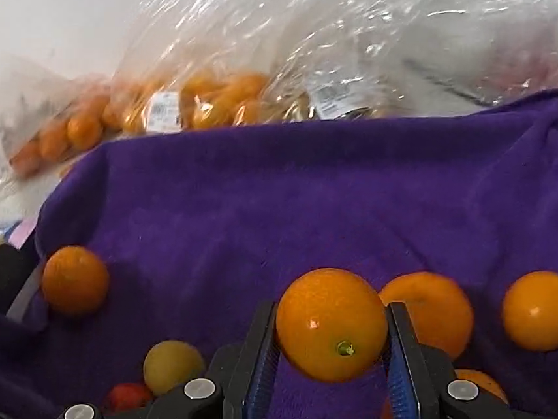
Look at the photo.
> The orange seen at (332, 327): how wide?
0.030 metres.
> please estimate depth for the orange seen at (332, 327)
0.098 metres.
